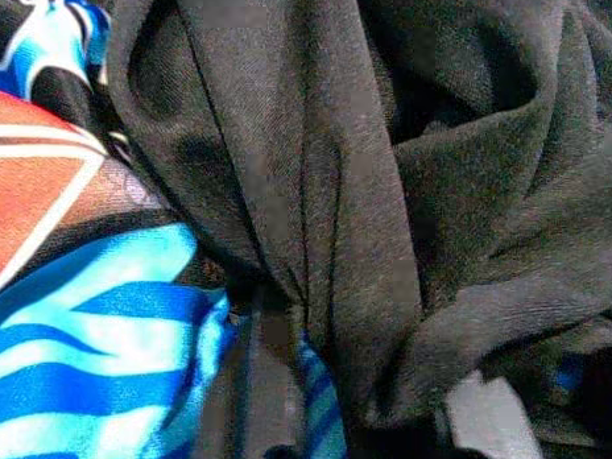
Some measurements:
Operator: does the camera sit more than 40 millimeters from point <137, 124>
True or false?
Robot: true
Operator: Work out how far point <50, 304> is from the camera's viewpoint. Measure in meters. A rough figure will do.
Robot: 0.08 meters
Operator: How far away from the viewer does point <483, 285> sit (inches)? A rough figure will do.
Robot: 3 inches
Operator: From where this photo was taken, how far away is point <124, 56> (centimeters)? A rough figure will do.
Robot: 9 centimeters
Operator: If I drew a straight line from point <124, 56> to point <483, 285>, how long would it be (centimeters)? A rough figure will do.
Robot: 7 centimeters
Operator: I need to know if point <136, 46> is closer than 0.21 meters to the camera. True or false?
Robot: true
